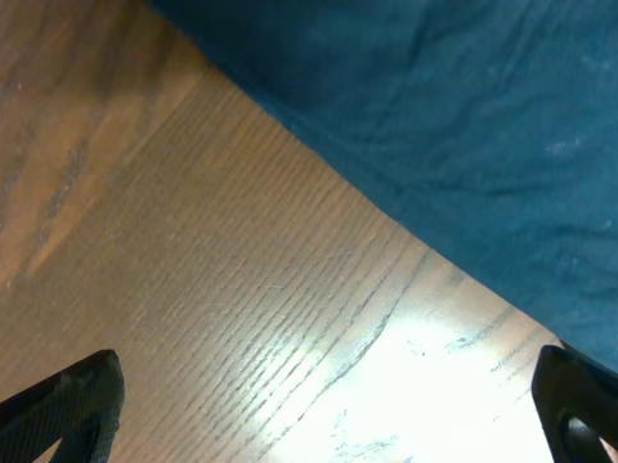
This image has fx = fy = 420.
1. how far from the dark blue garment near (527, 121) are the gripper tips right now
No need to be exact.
7 in
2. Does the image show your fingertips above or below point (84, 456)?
above
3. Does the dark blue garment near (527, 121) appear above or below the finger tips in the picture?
above
